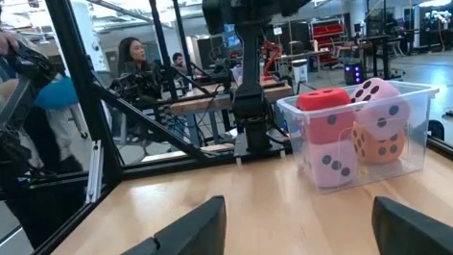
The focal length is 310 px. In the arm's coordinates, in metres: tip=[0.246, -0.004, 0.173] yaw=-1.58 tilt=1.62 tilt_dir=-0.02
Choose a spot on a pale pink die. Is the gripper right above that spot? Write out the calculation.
Pale pink die: at (333, 164)
Spot straight below the gripper: below the picture
Offset right in the picture ≈ 0.074 m
Offset up in the picture ≈ 0.407 m
Picture right, in the arm's axes = (cos(yaw), sin(yaw)) = (cos(-1.58), sin(-1.58)) = (-0.009, -1.000)
Picture up, in the arm's axes = (-sin(yaw), cos(yaw)) = (1.000, -0.009)
Move = offset right × picture right + offset up × picture up = 0.074 × (-0.009, -1.000) + 0.407 × (1.000, -0.009) = (0.406, -0.078) m
Goal = tip + move = (0.246, -0.004) + (0.406, -0.078) = (0.652, -0.082) m
Distance to move = √(0.406² + (-0.078)²) = 0.413 m
Lined up (within 0.02 m)? 0.413 ≥ 0.02, so no
